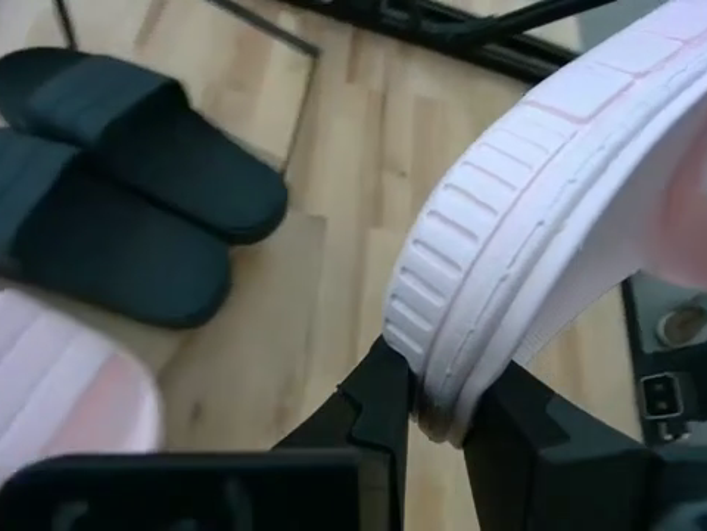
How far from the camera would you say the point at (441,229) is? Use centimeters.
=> approx. 8.3 cm
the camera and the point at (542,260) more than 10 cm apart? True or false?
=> false
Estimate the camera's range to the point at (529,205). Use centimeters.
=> approx. 7.8 cm
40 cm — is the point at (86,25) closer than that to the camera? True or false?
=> false
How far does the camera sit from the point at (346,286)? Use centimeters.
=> approx. 47.0 cm
